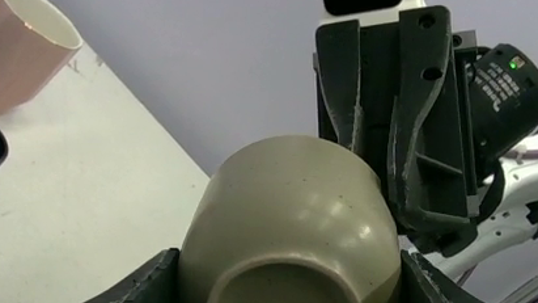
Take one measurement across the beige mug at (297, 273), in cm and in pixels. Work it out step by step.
Physical size ≈ 5.5 cm
Edge pixels: (183, 245), (398, 298)
Apparent size = √((398 − 183)² + (298 − 245)²) = 221 px
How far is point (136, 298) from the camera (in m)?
0.104
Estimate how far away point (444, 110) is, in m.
0.225
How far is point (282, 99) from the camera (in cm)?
84.2
